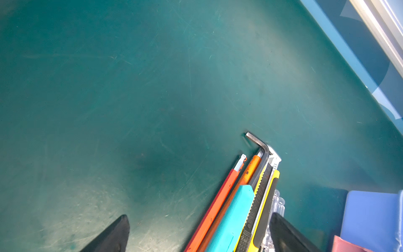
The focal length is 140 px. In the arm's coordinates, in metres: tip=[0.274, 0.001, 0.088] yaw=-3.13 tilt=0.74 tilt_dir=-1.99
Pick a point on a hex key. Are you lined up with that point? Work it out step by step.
Hex key: pixel (259, 144)
Where the gripper would land if it went straight down: (174, 193)
Error right in the image ≈ 0.125 m
Error up in the image ≈ 0.058 m
Image right, in the arm's axes = (cos(yaw), sin(yaw)) = (cos(-3.13), sin(-3.13)) = (-1.000, -0.012)
Image up, in the arm's axes = (-sin(yaw), cos(yaw)) = (0.012, -1.000)
Move = error right × image right + error up × image up = 0.125 × (-1.000, -0.012) + 0.058 × (0.012, -1.000) = (-0.124, -0.060) m
Target = tip + move = (0.274, 0.001) + (-0.124, -0.060) = (0.150, -0.059) m
Length of the move = √((-0.124)² + (-0.060)²) = 0.138 m
Lined up (within 0.02 m)? 0.138 ≥ 0.02, so no
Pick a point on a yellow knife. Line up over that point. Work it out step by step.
Yellow knife: pixel (261, 196)
Where the gripper would land if it went straight down: (174, 193)
Error right in the image ≈ 0.108 m
Error up in the image ≈ -0.007 m
Image right, in the arm's axes = (cos(yaw), sin(yaw)) = (cos(-3.13), sin(-3.13)) = (-1.000, -0.012)
Image up, in the arm's axes = (-sin(yaw), cos(yaw)) = (0.012, -1.000)
Move = error right × image right + error up × image up = 0.108 × (-1.000, -0.012) + (-0.007) × (0.012, -1.000) = (-0.108, 0.006) m
Target = tip + move = (0.274, 0.001) + (-0.108, 0.006) = (0.166, 0.007) m
Length of the move = √((-0.108)² + 0.006²) = 0.108 m
Lined up already (within 0.02 m)? 0.108 ≥ 0.02, so no
